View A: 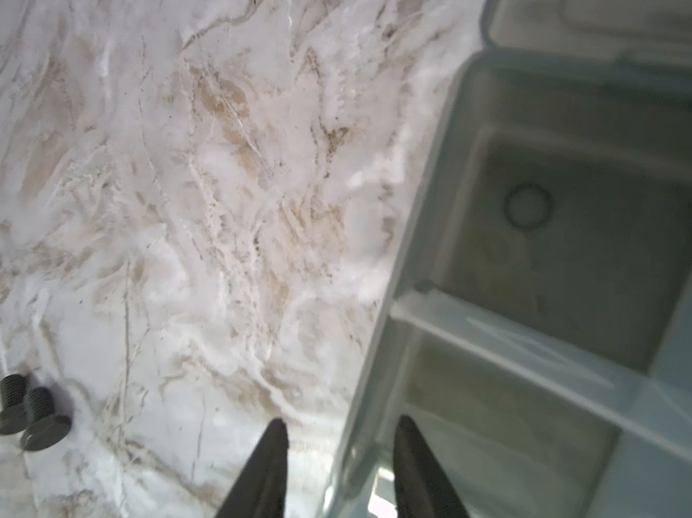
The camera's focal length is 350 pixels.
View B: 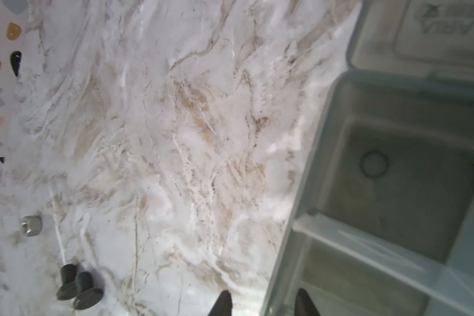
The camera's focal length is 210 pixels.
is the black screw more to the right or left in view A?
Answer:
left
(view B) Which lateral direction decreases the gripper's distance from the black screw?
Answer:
left
